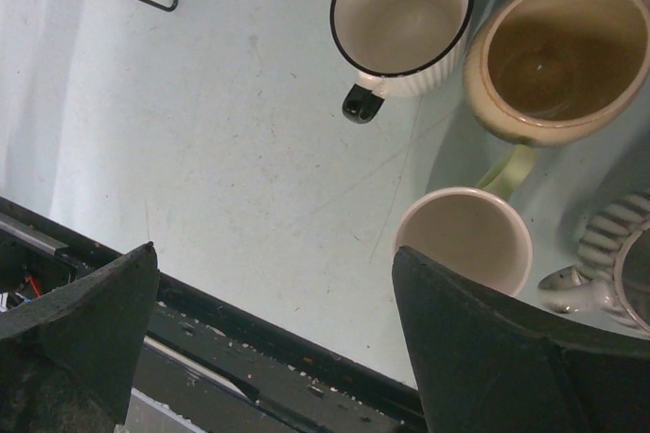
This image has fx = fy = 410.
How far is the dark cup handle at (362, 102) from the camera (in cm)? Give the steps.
Real size ~ 2.3 cm
Endpoints: (352, 120), (370, 90)
Apparent size = sqrt((370 - 352)**2 + (120 - 90)**2) = 35 px
Depth = focal length * real size / apparent size = 410 * 2.3 / 35 = 26.9 cm
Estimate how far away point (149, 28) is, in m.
0.444
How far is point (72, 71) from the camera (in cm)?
49.2
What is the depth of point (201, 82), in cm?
42.5
